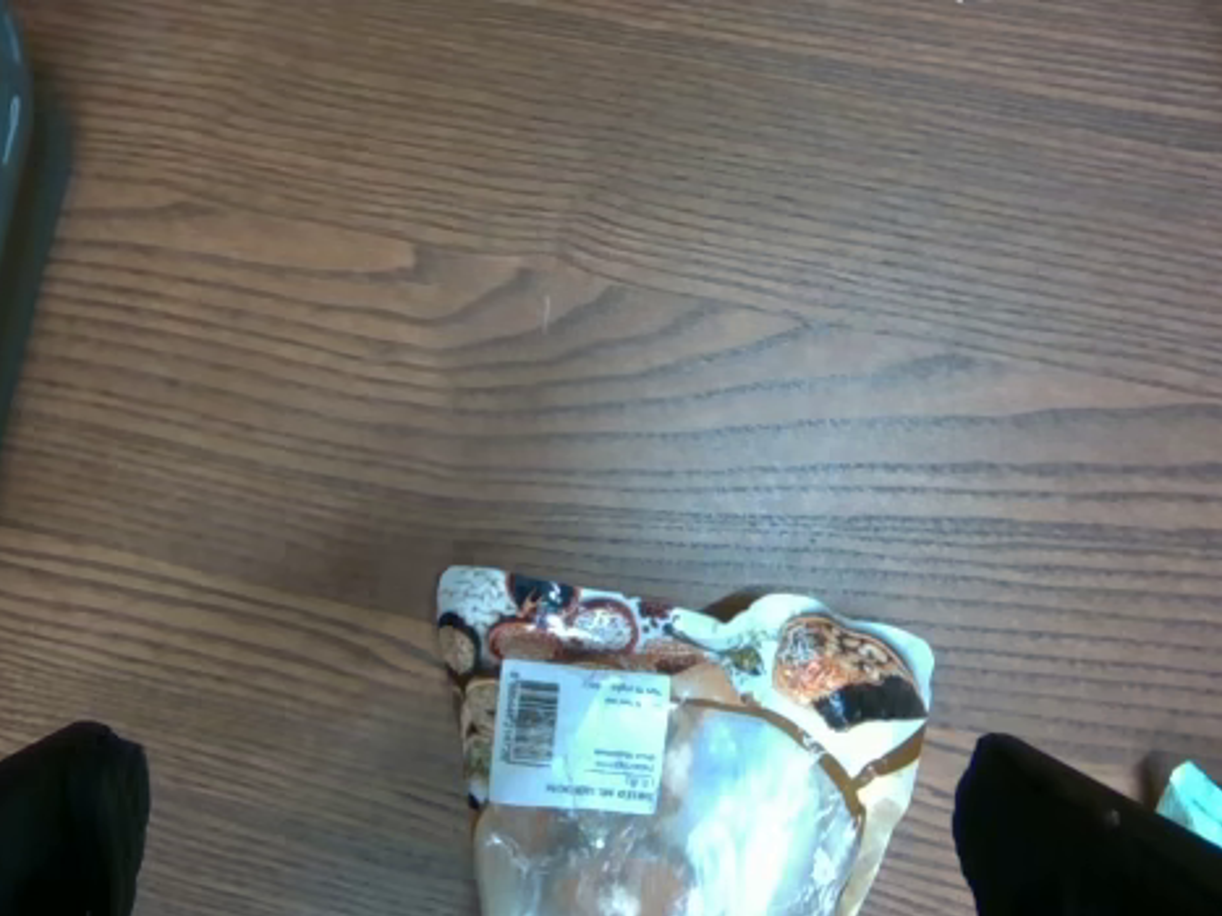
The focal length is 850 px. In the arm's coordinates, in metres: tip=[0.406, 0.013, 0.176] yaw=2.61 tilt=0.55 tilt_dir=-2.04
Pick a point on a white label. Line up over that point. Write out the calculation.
White label: pixel (579, 718)
Spot straight below the gripper: (560, 639)
Gap right in the picture ≈ 0.006 m
Gap up in the picture ≈ -0.022 m
Picture right, in the arm's axes = (cos(yaw), sin(yaw)) = (cos(2.61), sin(2.61)) = (-0.862, 0.507)
Picture up, in the arm's axes = (-sin(yaw), cos(yaw)) = (-0.507, -0.862)
Move = gap right * picture right + gap up * picture up = 0.006 * (-0.862, 0.507) + (-0.022) * (-0.507, -0.862) = (0.006, 0.022) m
Target = tip + move = (0.406, 0.013) + (0.006, 0.022) = (0.412, 0.035) m
Length of the move = sqrt(0.006^2 + 0.022^2) = 0.023 m
Lined up to begin with (within 0.02 m)? 0.023 >= 0.02, so no
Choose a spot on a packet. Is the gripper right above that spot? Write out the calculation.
Packet: pixel (689, 744)
Spot straight below the gripper: (560, 639)
Gap right in the picture ≈ 0.037 m
Gap up in the picture ≈ -0.030 m
Picture right, in the arm's axes = (cos(yaw), sin(yaw)) = (cos(2.61), sin(2.61)) = (-0.862, 0.507)
Picture up, in the arm's axes = (-sin(yaw), cos(yaw)) = (-0.507, -0.862)
Move = gap right * picture right + gap up * picture up = 0.037 * (-0.862, 0.507) + (-0.030) * (-0.507, -0.862) = (-0.017, 0.045) m
Target = tip + move = (0.406, 0.013) + (-0.017, 0.045) = (0.389, 0.058) m
Length of the move = sqrt((-0.017)^2 + 0.045^2) = 0.048 m
Lined up (within 0.02 m)? 0.048 >= 0.02, so no
